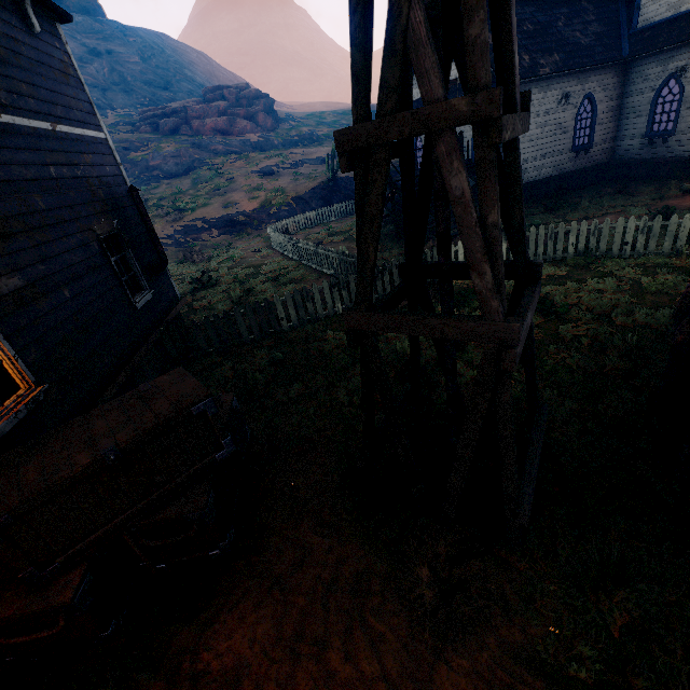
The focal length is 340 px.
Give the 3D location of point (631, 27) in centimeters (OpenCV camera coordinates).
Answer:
(1232, -1366, 1484)

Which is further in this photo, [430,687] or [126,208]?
[126,208]

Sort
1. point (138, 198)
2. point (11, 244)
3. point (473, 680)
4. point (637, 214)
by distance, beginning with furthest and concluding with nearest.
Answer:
1. point (637, 214)
2. point (138, 198)
3. point (11, 244)
4. point (473, 680)

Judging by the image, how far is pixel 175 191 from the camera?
1216 inches

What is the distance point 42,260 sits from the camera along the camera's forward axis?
5.11 meters

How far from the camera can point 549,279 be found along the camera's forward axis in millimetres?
8703

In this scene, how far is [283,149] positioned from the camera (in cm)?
4138

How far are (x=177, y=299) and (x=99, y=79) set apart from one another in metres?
64.6

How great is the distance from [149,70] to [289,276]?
67512 mm

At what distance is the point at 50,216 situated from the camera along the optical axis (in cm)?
547

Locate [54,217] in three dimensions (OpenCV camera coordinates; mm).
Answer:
(-4681, -2058, 5559)

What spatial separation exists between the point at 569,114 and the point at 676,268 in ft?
39.0

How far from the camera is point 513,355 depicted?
243 cm

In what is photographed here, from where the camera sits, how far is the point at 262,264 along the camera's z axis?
16.1 meters

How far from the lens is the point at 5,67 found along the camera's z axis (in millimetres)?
5289

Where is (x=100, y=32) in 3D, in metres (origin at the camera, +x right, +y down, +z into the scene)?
(-38.89, -49.70, 54.94)

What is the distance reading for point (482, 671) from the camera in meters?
2.70

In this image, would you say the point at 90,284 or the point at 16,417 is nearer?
the point at 16,417

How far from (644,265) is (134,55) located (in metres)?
78.5

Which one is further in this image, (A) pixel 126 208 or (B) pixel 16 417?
(A) pixel 126 208

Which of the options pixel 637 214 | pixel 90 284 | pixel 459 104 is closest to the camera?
pixel 459 104

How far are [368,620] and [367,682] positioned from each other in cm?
41

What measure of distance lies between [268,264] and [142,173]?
29670mm
